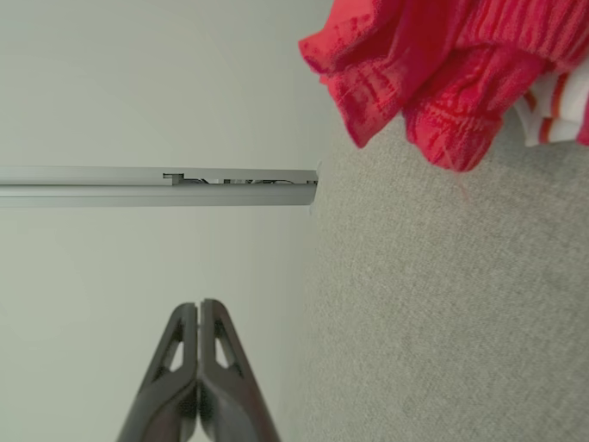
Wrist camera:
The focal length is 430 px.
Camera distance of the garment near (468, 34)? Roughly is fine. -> Approximately 6 in.
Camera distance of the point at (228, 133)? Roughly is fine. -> Approximately 28 in.
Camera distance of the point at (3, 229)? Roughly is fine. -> Approximately 26 in.
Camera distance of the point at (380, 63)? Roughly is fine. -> Approximately 6 in.
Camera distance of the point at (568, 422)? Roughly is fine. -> Approximately 6 in.
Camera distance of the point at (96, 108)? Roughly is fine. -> Approximately 25 in.
